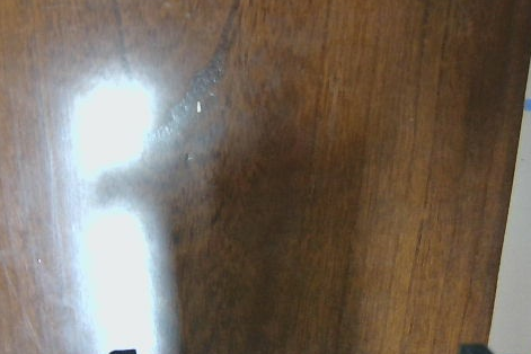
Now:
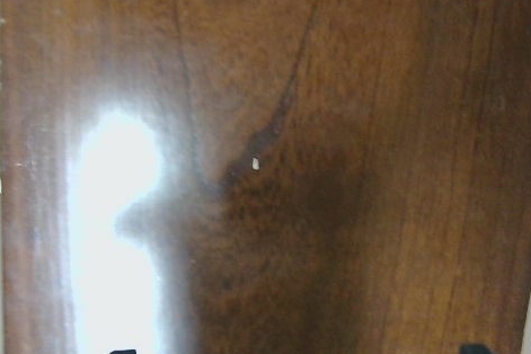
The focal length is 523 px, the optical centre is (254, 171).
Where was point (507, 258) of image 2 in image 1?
[478, 199]
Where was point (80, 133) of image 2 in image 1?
[5, 80]
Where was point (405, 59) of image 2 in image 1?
out of view
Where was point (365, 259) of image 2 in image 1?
[324, 206]
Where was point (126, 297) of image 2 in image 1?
[71, 256]
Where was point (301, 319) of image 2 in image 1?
[259, 272]
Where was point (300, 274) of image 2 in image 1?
[255, 225]
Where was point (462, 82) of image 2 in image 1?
[423, 6]
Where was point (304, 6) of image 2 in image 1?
out of view
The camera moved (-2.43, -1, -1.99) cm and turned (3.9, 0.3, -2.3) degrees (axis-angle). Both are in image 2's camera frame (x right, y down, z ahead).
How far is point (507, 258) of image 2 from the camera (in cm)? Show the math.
In image 1: (478, 199)
Lens distortion: small
With the camera's turn undone = (478, 199) rotated by (-3.9, -0.3, 2.3) degrees = (474, 244)
Disparity in x = 474 - 507 = -33 px
Pixels from centre = 474 - 254 = 220 px
Depth = (focal length * move right - pixels from centre * move ahead) / disparity = (523 * (-2.43) - 220 * (-1.99)) / (-33) = (-1270.89 - (-437.8)) / (-33) = -833.09 / (-33) = 25.2 cm
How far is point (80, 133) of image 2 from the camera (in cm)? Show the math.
In image 1: (5, 80)
Lens distortion: small
With the camera's turn undone = (5, 80) rotated by (-3.9, -0.3, 2.3) degrees = (7, 106)
Disparity in x = 7 - 80 = -73 px
Pixels from centre = 7 - 254 = -247 px
Depth = (focal length * move right - pixels from centre * move ahead) / disparity = (523 * (-2.43) - (-247) * (-1.99)) / (-73) = (-1270.89 - 491.53) / (-73) = -1762.42 / (-73) = 24.1 cm
